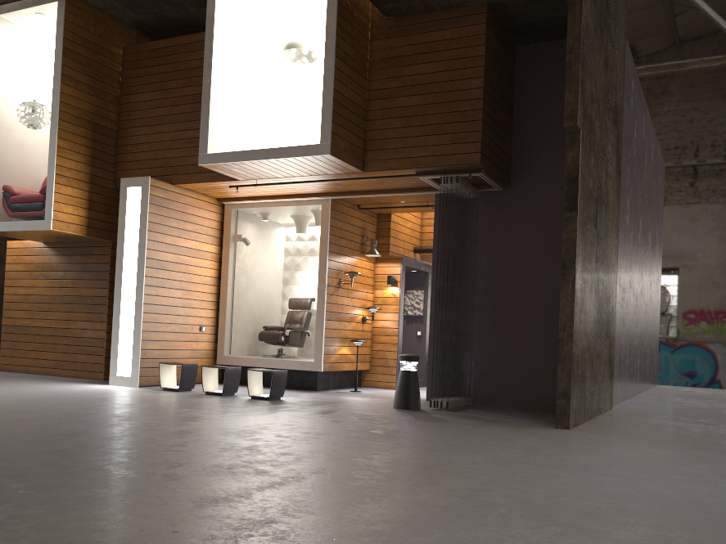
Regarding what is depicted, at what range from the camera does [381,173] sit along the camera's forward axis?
969cm

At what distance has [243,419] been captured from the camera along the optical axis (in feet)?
23.6

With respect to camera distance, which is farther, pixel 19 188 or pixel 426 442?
pixel 19 188

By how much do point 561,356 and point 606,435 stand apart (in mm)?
949

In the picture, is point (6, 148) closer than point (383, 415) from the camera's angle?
No

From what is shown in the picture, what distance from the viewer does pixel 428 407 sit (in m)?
9.37

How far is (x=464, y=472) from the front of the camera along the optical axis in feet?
15.7

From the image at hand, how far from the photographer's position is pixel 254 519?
333 centimetres

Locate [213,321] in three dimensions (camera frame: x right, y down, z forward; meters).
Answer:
(-2.48, 0.83, 11.98)

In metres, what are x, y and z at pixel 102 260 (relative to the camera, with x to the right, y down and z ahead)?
(-4.16, -0.18, 11.64)

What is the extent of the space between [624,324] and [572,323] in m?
4.83

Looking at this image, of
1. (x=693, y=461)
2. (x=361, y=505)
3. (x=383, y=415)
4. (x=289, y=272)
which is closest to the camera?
(x=361, y=505)

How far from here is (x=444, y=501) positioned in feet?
12.8

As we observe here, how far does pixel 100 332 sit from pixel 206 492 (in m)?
8.37

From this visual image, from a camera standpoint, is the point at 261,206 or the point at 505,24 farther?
the point at 261,206

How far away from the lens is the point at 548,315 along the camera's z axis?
9.80 m

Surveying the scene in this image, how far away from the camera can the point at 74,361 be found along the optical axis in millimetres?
11743

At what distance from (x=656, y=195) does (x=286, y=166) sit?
10.7 meters

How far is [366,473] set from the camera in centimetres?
460

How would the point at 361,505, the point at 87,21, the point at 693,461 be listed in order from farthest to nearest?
the point at 87,21
the point at 693,461
the point at 361,505

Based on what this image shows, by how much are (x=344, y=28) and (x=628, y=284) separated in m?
6.61

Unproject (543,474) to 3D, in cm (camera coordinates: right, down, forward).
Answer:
(123, 138, 487)

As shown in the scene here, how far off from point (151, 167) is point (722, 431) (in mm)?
8746
